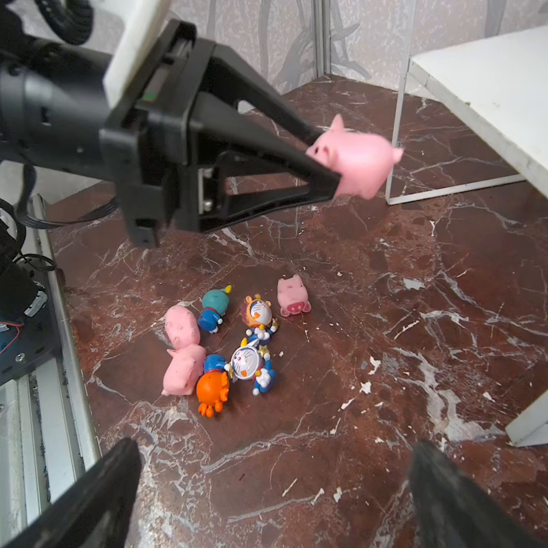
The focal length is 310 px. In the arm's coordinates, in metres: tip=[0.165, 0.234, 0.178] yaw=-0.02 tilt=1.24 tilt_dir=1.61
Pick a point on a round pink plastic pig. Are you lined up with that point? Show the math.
Round pink plastic pig: at (360, 163)
Where the gripper would land, going straight down: (310, 532)
Gap right in the picture ≈ 0.053 m
Gap up in the picture ≈ 0.117 m
Picture right, in the arm's axes = (cos(yaw), sin(yaw)) = (cos(-0.02), sin(-0.02)) = (1.000, -0.020)
Picture up, in the arm's axes = (-sin(yaw), cos(yaw)) = (0.020, 1.000)
Move = gap right * picture right + gap up * picture up = 0.053 * (1.000, -0.020) + 0.117 * (0.020, 1.000) = (0.055, 0.116) m
New position = tip + move = (0.165, 0.234) + (0.055, 0.116) = (0.220, 0.350) m
Length of the move = sqrt(0.055^2 + 0.116^2) = 0.128 m
Lined up (within 0.02 m)? 0.128 >= 0.02, so no
